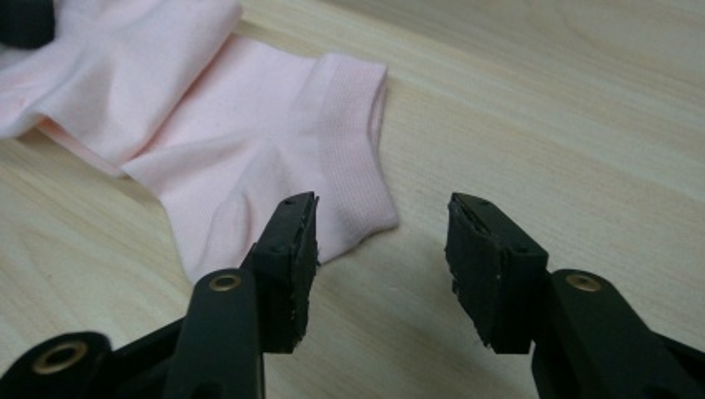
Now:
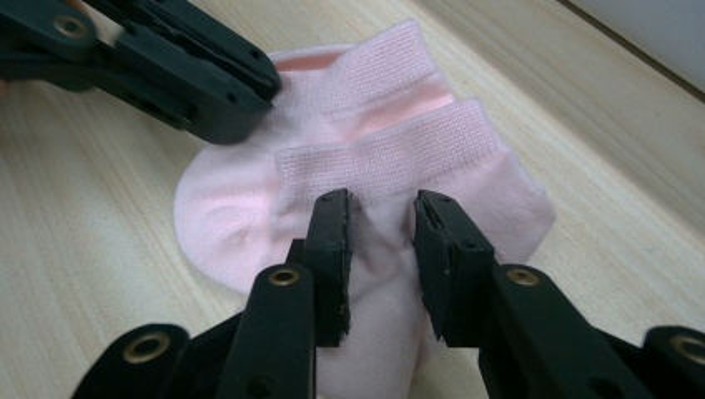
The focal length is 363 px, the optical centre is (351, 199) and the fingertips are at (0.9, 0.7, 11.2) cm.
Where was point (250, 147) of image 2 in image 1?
[44, 48]
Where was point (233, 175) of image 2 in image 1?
[26, 66]
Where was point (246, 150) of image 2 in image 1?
[43, 49]
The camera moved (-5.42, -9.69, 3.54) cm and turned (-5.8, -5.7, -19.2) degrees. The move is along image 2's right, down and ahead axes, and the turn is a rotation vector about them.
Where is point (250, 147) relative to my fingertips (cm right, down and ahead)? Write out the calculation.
Same point in image 1: (44, 48)
Lens distortion: small
With the camera's turn undone = (44, 48) rotated by (5.8, 5.7, 19.2) degrees = (155, -72)
Shift in y = -72 - 147 = -219 px
Pixels from centre = -72 - 199 = -271 px
Depth = (focal length * move down - pixels from centre * move ahead) / shift = (363 * (-9.69) - (-271) * 3.54) / (-219) = (-3517.47 - (-959.34)) / (-219) = -2558.13 / (-219) = 11.7 cm
Right of the camera = (x - centre x) * depth / focal length = (250 - 351) * 11.7 / 363 = -3.3 cm
Down from the camera = (y - centre y) * depth / focal length = (147 - 199) * 11.7 / 363 = -1.7 cm
Offset = (right, down, depth) - fingertips = (-3.3, -1.7, 11.7) - (0.9, 0.7, 11.2) = (-4.2, -2.4, 0.5) cm
If I closed now, would that point be between the fingertips? no
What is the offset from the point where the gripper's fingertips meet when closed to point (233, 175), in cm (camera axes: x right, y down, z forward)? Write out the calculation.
Same point in image 1: (26, 66)
Lens distortion: small
With the camera's turn undone = (26, 66) rotated by (5.8, 5.7, 19.2) degrees = (134, -59)
Shift in y = -59 - 175 = -234 px
Pixels from centre = -59 - 199 = -258 px
Depth = (focal length * move down - pixels from centre * move ahead) / shift = (363 * (-9.69) - (-258) * 3.54) / (-234) = (-3517.47 - (-913.32)) / (-234) = -2604.15 / (-234) = 11.1 cm
Right of the camera = (x - centre x) * depth / focal length = (233 - 351) * 11.1 / 363 = -3.6 cm
Down from the camera = (y - centre y) * depth / focal length = (175 - 199) * 11.1 / 363 = -0.7 cm
Offset = (right, down, depth) - fingertips = (-3.6, -0.7, 11.1) - (0.9, 0.7, 11.2) = (-4.5, -1.4, -0.1) cm
If I closed now, would that point be between the fingertips? maybe
